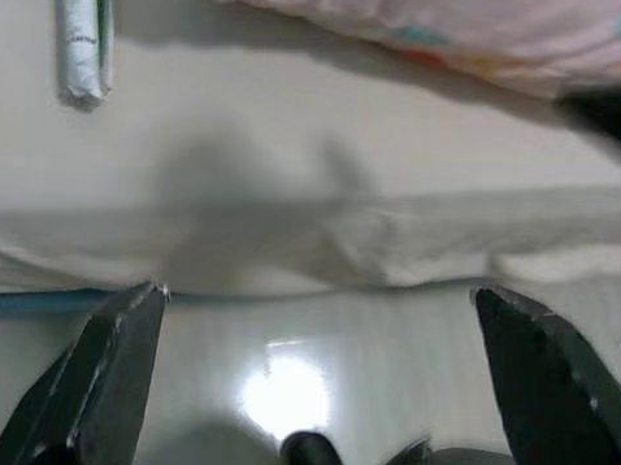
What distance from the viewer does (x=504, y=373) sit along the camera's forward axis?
102 mm

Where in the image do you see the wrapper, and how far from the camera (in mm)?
[81, 5], 322 mm

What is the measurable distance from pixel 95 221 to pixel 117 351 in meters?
0.259

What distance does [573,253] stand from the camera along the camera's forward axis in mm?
625

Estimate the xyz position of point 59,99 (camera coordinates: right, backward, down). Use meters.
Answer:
(-0.153, -0.310, -0.081)

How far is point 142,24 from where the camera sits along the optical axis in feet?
1.098

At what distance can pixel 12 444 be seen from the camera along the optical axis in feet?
0.212

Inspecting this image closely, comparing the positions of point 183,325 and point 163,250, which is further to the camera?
point 183,325

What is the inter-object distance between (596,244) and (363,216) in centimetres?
37.1

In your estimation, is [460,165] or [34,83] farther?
[460,165]

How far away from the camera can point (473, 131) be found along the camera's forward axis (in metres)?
0.394

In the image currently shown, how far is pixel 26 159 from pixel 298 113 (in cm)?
17.2

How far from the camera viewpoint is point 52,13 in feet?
1.047

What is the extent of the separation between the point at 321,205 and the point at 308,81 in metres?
0.087

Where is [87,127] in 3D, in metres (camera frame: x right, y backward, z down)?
(-0.136, -0.312, -0.064)

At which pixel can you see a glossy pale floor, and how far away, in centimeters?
[286,399], 75.3 centimeters

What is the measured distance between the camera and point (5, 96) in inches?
11.84

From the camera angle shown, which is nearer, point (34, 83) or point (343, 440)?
point (34, 83)

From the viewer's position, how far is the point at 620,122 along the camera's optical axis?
7.69 inches
